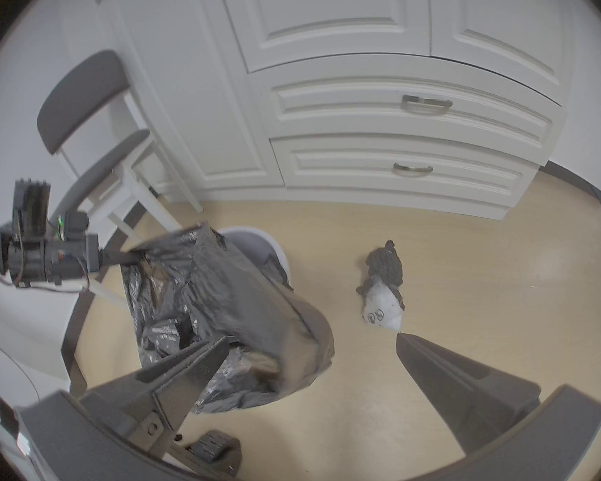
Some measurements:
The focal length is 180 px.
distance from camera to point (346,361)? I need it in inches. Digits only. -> 13.9
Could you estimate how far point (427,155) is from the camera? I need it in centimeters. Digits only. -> 39.1
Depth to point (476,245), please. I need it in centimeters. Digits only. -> 42.4
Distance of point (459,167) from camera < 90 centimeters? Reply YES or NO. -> YES.
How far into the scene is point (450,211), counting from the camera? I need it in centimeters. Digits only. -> 50.3
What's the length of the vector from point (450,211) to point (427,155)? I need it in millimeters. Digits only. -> 242
